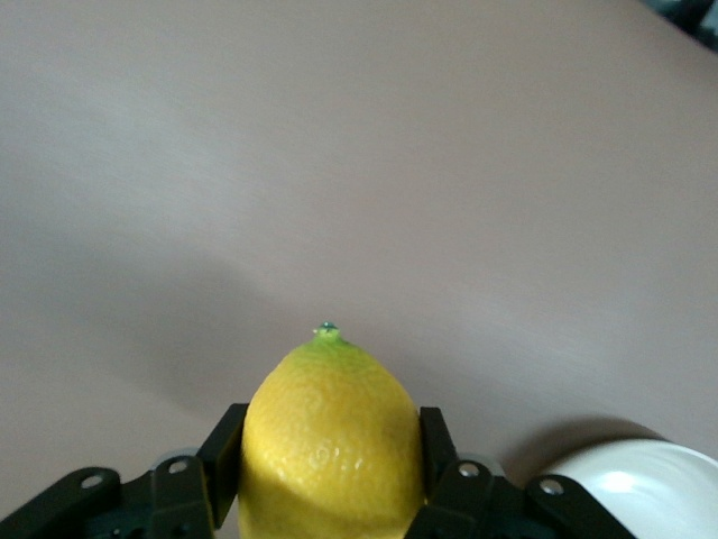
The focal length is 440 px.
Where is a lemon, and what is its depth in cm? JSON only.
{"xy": [331, 444], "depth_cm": 12.6}
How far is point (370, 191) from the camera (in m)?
0.265
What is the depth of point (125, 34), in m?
0.244
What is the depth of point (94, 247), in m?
0.245
